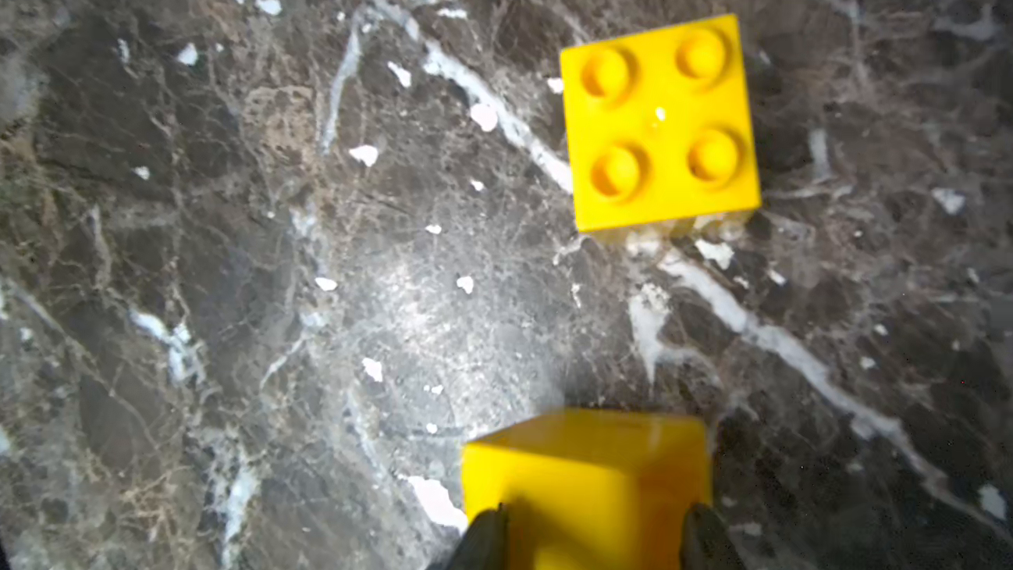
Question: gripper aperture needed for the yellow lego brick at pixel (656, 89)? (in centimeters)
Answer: approximately 3.1 cm

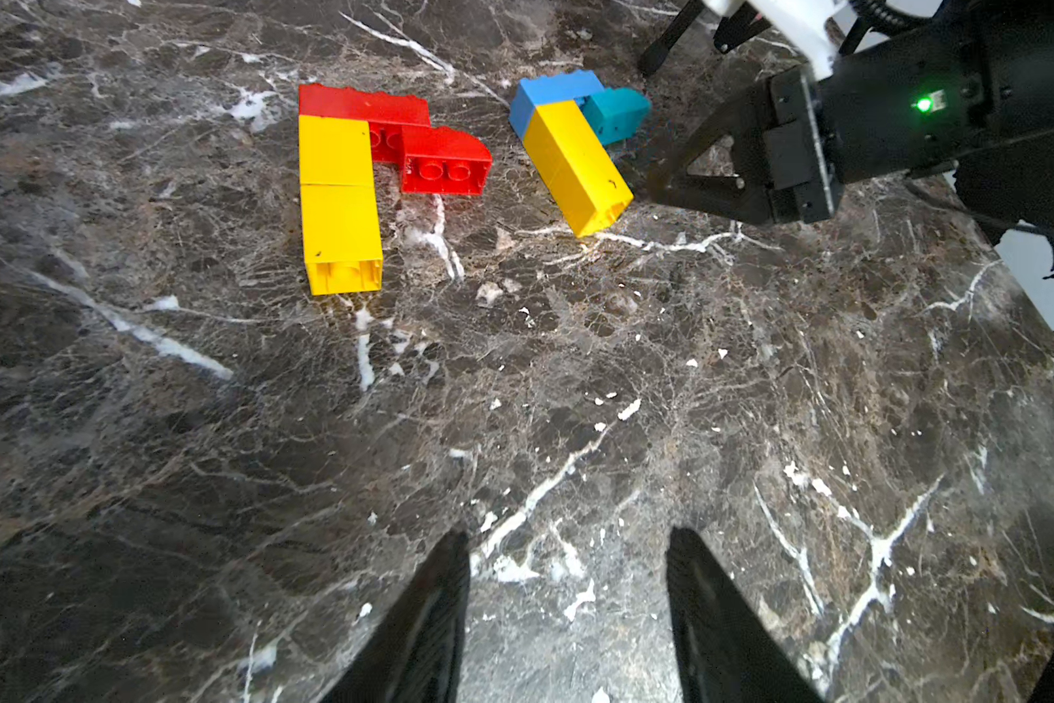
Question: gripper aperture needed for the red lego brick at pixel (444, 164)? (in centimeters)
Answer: approximately 4.8 cm

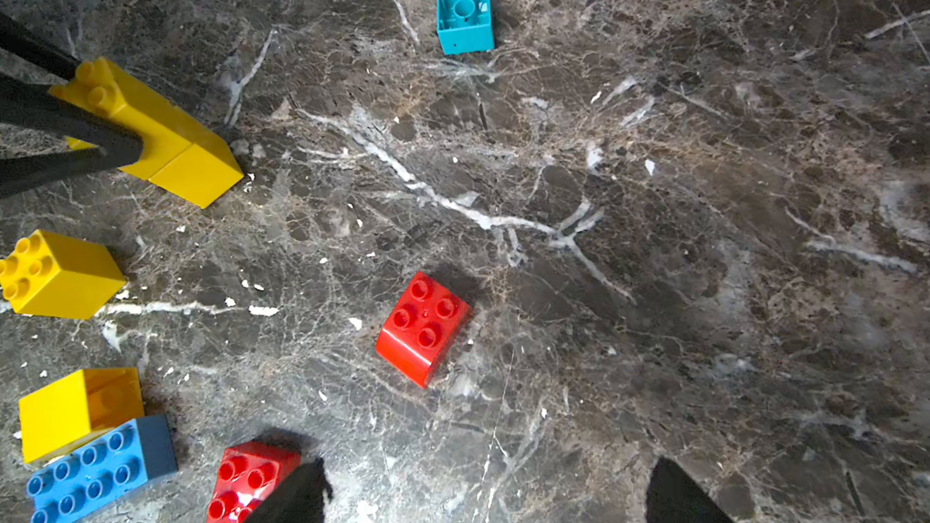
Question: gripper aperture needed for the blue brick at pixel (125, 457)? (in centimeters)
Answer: approximately 3.1 cm

